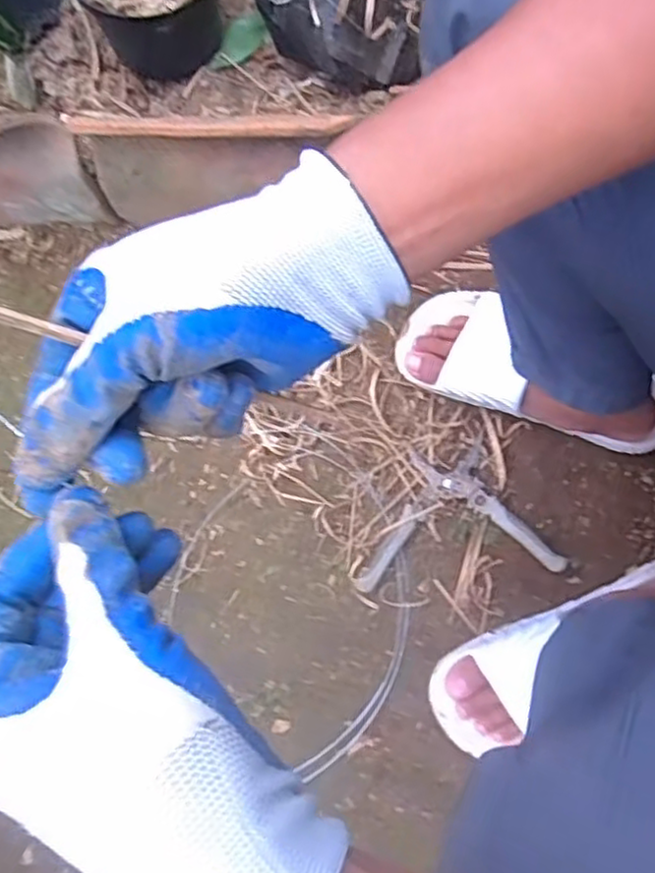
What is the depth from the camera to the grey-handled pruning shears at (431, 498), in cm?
71.6
